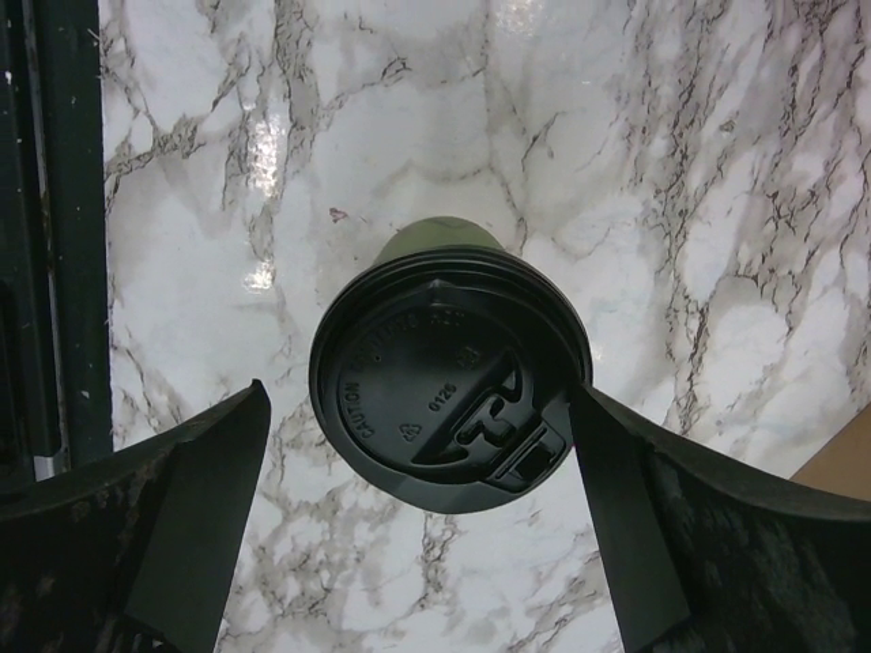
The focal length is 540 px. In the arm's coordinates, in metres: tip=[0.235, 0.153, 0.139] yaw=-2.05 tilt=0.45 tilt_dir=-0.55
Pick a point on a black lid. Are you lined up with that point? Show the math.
Black lid: pixel (449, 354)
Spot straight below the gripper: (417, 385)
Gap right in the image ≈ 0.009 m
Gap up in the image ≈ 0.010 m
Image right, in the arm's axes = (cos(yaw), sin(yaw)) = (cos(-2.05), sin(-2.05)) = (-0.461, -0.887)
Image up, in the arm's axes = (-sin(yaw), cos(yaw)) = (0.887, -0.461)
Move = gap right × image right + gap up × image up = 0.009 × (-0.461, -0.887) + 0.010 × (0.887, -0.461) = (0.005, -0.013) m
Target = tip + move = (0.235, 0.153) + (0.005, -0.013) = (0.240, 0.140) m
Distance to move = √(0.005² + (-0.013)²) = 0.014 m
Lined up (within 0.02 m)? 0.014 < 0.02, so yes
